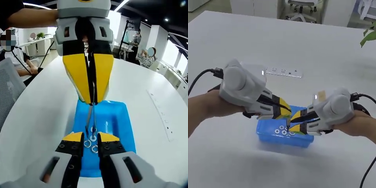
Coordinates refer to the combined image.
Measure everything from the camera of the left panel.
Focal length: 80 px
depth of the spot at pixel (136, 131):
20.3 cm.
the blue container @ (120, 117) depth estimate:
20.6 cm.
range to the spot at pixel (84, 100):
7.1 cm.
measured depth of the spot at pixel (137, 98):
31.7 cm.
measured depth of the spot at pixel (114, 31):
305.4 cm.
